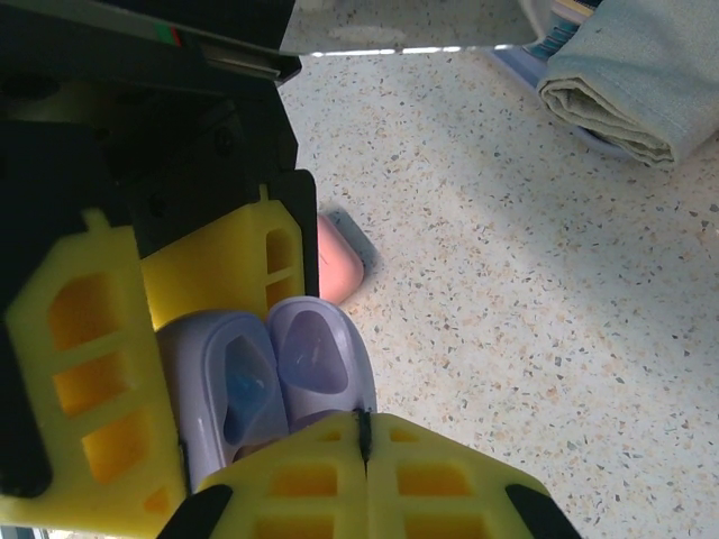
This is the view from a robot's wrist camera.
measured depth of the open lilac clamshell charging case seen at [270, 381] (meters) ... 0.094
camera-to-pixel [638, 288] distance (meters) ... 0.216
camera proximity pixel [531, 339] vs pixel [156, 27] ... pixel [156, 27]
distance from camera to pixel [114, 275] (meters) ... 0.064
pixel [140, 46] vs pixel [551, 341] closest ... pixel [140, 46]
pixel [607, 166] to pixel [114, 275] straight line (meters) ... 0.247
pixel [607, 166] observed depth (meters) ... 0.235
